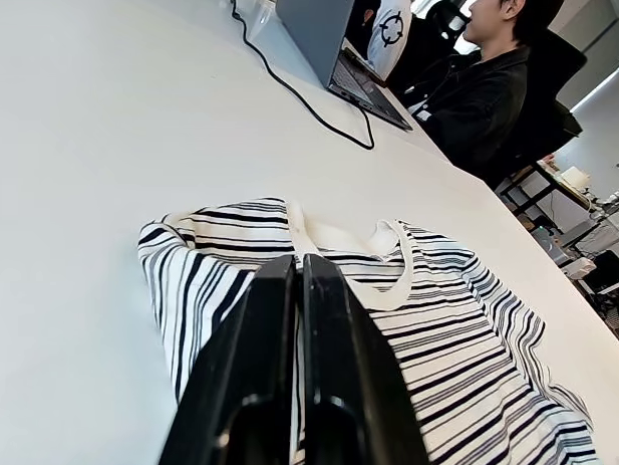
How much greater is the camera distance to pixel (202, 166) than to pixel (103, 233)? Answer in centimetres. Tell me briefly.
Approximately 7.2 cm.
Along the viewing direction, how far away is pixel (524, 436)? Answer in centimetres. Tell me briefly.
Around 21.7 cm.
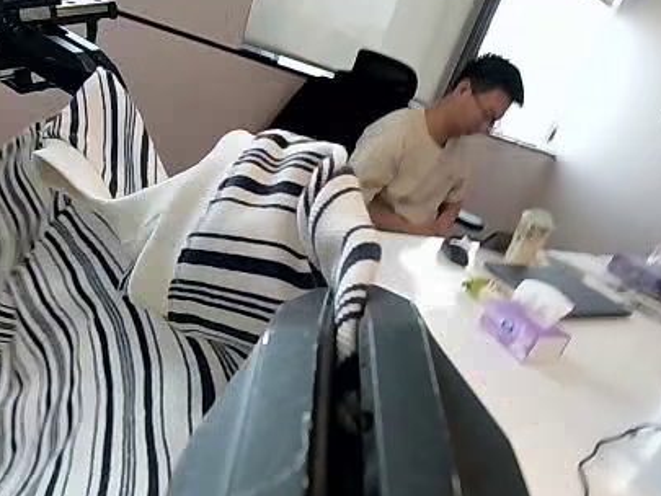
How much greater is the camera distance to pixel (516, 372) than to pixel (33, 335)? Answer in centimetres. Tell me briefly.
Approximately 55.6 cm.
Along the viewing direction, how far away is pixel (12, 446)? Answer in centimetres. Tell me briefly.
Around 22.1 cm.
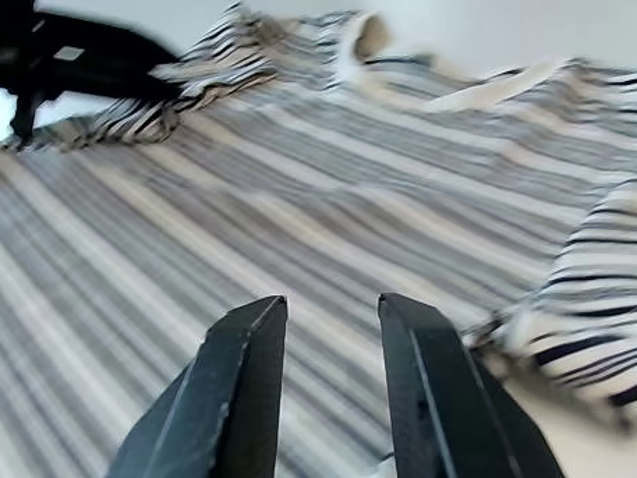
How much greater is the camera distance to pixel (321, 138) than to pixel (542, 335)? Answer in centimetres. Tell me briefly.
Approximately 14.5 cm.
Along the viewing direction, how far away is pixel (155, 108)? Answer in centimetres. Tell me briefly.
Around 31.6 cm.
